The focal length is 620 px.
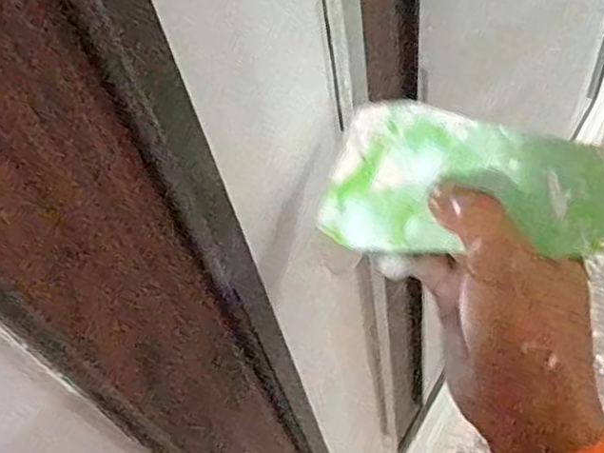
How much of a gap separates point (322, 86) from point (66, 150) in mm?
155

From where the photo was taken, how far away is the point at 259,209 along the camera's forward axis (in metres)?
0.32

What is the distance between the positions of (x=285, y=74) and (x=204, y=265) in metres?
0.10

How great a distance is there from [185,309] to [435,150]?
145 millimetres

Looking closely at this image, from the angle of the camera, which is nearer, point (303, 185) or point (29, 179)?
point (29, 179)

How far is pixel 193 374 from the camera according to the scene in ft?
1.10

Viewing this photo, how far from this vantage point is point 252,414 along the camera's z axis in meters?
0.43

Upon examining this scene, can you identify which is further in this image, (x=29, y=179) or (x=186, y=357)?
(x=186, y=357)

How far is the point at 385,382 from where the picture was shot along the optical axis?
0.70 meters

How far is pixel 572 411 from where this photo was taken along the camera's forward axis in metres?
0.23

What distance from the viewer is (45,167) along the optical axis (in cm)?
20.4

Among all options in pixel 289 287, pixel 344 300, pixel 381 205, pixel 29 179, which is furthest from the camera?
pixel 344 300

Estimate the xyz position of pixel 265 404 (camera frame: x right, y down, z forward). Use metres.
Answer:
(-0.025, 0.125, 0.437)

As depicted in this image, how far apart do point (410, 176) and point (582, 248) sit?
8.7cm

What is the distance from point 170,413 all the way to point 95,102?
192mm

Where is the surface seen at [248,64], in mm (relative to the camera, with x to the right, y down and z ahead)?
(-23, -70, 268)

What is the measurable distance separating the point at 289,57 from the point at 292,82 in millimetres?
14

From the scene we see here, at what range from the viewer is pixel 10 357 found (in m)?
0.22

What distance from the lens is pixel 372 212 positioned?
30.9cm

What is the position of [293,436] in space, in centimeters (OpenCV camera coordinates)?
(-0.7, 17.1, 50.8)

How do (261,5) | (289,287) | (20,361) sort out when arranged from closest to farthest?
(20,361), (261,5), (289,287)

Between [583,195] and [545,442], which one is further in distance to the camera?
[583,195]

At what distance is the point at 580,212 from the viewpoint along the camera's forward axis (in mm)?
266
